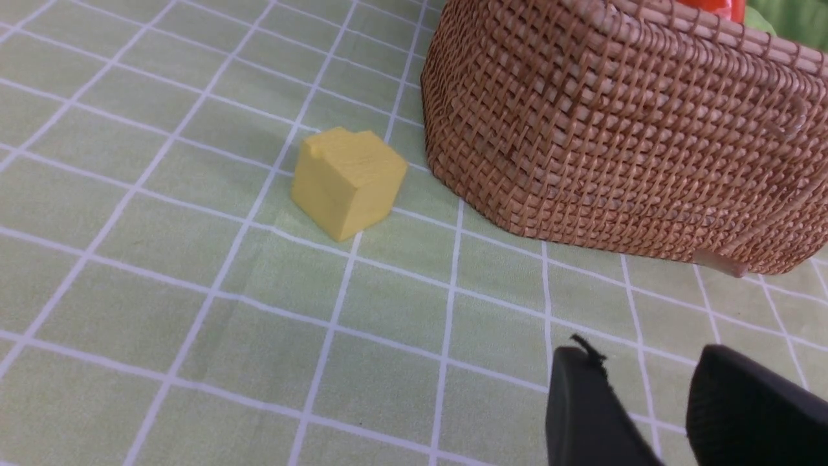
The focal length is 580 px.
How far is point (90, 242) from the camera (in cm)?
22.8
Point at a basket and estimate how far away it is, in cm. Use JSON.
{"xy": [625, 114], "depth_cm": 25.7}
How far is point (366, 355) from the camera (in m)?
0.233
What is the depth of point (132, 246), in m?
0.232
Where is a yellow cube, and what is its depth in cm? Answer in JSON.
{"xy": [352, 169], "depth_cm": 24.9}
